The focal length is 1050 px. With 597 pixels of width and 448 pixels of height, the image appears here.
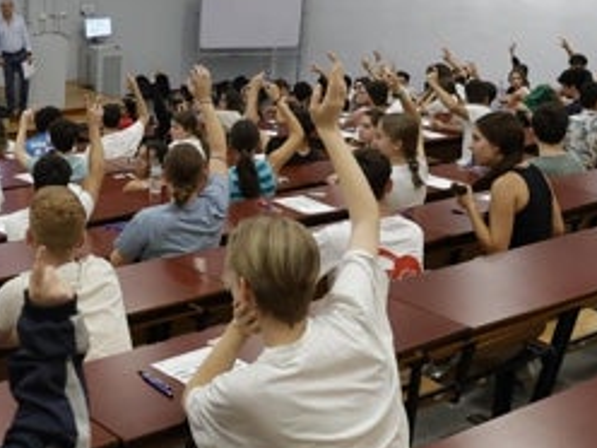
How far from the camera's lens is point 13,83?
1086cm

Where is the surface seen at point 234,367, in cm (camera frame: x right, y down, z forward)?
(-16, 35, 257)

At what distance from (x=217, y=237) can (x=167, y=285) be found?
715 mm

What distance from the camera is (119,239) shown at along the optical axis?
4.51 m

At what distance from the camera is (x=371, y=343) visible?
7.82ft

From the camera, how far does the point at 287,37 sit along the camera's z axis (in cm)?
1409

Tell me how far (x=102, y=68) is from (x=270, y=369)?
35.1 feet

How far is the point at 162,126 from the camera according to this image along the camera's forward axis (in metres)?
8.90

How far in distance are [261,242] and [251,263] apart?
51 mm

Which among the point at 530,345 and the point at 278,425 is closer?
the point at 278,425

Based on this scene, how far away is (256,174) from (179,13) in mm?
8740

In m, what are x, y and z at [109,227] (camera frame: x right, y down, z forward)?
(-0.95, 0.02, 5.22)

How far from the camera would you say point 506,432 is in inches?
108

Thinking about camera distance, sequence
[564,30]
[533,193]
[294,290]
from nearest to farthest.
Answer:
1. [294,290]
2. [533,193]
3. [564,30]

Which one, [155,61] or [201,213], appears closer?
[201,213]

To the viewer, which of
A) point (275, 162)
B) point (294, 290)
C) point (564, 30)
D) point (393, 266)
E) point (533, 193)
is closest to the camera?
point (294, 290)

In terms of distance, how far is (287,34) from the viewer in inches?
555

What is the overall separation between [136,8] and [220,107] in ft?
16.0

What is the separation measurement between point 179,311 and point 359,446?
1.55 meters

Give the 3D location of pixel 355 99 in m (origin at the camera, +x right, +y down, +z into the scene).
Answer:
(0.46, -1.07, 9.19)

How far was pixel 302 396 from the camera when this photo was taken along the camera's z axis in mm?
2313

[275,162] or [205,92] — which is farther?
[275,162]

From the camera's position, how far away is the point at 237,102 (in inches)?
343
